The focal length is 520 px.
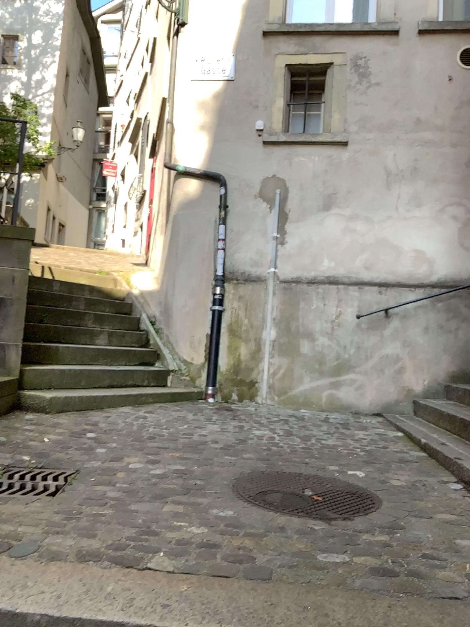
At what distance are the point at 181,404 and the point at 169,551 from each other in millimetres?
3121

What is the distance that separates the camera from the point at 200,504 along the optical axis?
2230 mm

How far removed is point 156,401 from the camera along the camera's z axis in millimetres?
4836

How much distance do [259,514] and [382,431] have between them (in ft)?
7.11

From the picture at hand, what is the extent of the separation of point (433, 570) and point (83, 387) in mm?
3298

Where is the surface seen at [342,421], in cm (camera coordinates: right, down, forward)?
(90, 93, 442)

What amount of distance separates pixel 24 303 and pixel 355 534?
10.9 ft

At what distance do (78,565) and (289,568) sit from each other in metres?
0.67

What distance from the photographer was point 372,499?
7.98 feet

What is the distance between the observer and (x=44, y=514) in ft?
6.66

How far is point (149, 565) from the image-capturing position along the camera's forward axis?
165 cm

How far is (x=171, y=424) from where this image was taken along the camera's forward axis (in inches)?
157

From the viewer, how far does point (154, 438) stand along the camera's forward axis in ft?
11.3

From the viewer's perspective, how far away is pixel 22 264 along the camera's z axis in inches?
165

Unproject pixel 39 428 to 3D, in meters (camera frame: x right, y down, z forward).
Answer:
(-1.32, 0.78, 3.50)

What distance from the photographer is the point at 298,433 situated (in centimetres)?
385

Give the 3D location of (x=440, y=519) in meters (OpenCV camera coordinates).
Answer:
(0.88, 0.89, 2.24)
